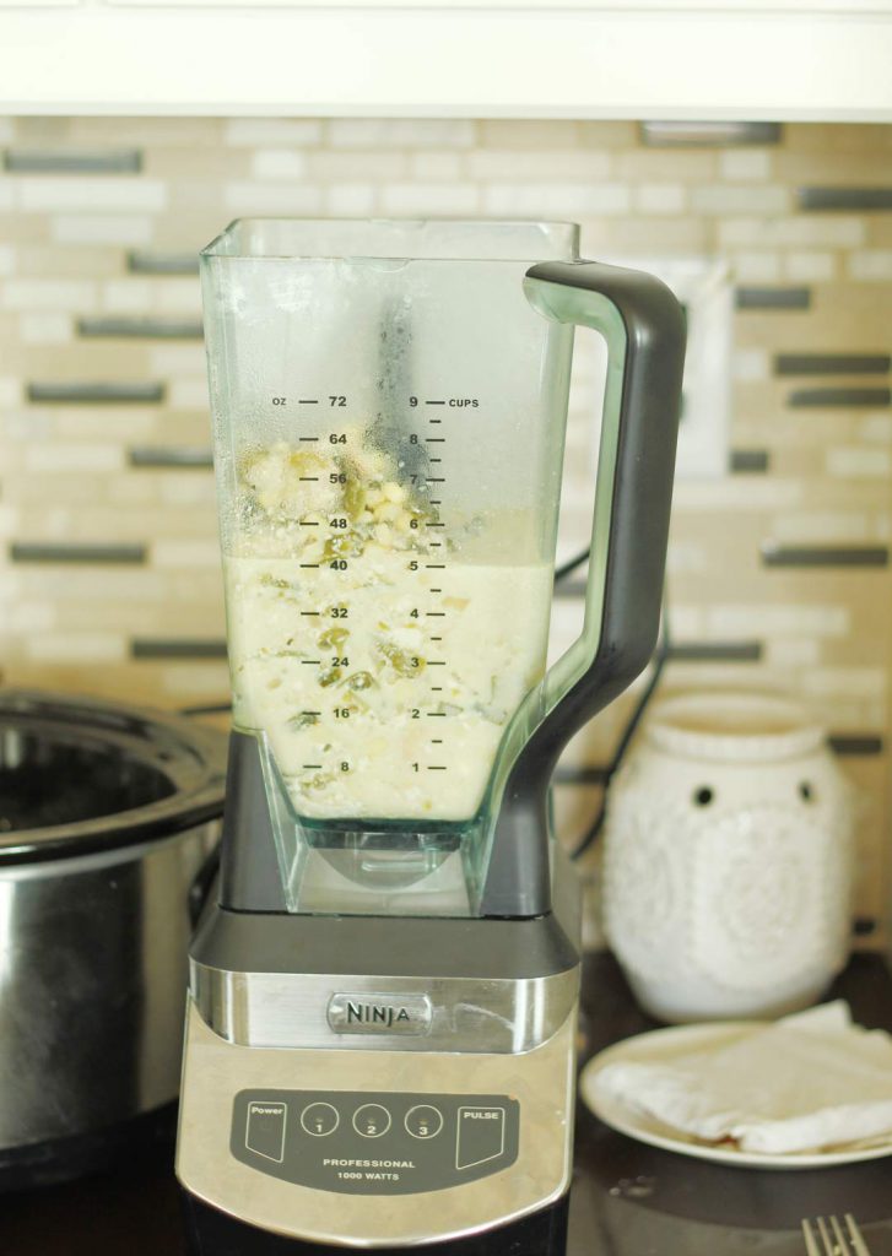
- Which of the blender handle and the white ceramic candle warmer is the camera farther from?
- the white ceramic candle warmer
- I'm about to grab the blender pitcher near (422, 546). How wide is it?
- 0.168 metres
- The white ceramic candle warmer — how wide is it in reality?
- 0.122 metres
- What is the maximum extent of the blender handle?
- 0.233 metres
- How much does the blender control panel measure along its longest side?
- 0.106 metres
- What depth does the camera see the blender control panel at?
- 0.763 metres
